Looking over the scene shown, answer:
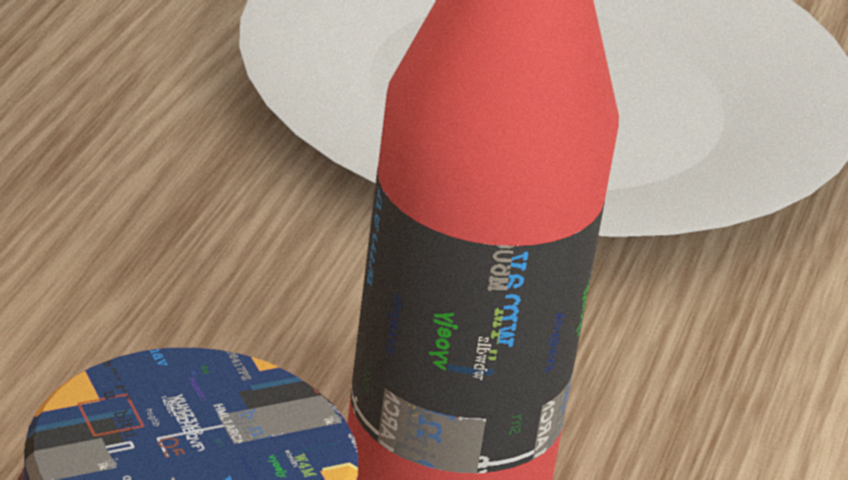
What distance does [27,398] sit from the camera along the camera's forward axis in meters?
0.692

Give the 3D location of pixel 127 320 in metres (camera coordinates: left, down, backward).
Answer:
(0.093, 0.025, -0.729)

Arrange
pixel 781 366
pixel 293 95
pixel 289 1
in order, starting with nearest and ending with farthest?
pixel 781 366, pixel 293 95, pixel 289 1

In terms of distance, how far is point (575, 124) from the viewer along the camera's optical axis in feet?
1.876

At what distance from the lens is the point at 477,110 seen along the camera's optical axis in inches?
22.29

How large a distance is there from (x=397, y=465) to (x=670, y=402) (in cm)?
12.8

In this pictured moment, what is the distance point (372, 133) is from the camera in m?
0.817

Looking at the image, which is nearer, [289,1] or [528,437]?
[528,437]

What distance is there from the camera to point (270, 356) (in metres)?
0.722

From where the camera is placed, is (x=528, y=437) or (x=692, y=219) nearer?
(x=528, y=437)

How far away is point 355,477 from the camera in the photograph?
19.83 inches

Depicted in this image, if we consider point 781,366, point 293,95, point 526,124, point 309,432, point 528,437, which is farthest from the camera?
point 293,95

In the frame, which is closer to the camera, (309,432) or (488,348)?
(309,432)

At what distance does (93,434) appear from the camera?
0.503 meters

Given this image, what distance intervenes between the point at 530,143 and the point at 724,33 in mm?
353

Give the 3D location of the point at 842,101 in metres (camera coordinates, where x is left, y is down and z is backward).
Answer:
(-0.154, -0.051, -0.856)

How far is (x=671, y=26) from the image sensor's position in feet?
2.990

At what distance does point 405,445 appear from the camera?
24.56 inches

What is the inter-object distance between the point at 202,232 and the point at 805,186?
8.20 inches

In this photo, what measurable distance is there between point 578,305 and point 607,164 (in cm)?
4.3

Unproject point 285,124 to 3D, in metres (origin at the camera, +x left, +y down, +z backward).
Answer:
(0.050, -0.041, -0.833)

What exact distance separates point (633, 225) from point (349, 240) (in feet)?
0.312

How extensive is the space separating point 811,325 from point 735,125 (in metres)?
0.115
